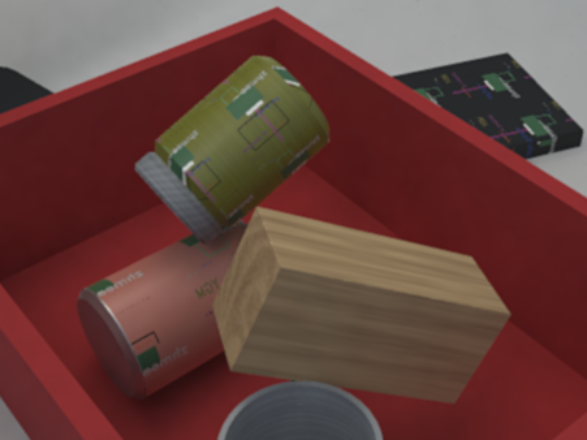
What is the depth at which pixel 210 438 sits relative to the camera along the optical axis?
1.789ft

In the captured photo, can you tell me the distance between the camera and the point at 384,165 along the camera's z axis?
0.648 meters

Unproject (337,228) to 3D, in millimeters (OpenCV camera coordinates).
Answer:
(22, 4, 469)

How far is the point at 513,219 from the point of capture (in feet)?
1.836

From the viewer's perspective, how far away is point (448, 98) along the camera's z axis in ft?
2.568

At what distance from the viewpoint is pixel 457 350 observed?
1.546ft

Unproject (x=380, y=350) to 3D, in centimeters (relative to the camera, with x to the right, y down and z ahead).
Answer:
(4.3, 6.5, 45.7)

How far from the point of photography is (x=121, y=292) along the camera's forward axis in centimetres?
53.4

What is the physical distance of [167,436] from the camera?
547 millimetres

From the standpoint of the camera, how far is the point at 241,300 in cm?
44.6

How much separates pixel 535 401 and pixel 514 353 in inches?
1.54

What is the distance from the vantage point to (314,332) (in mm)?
440

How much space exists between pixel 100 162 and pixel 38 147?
0.051m

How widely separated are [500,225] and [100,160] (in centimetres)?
27.8

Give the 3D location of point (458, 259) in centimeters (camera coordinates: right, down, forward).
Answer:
(8.9, 2.1, 49.7)
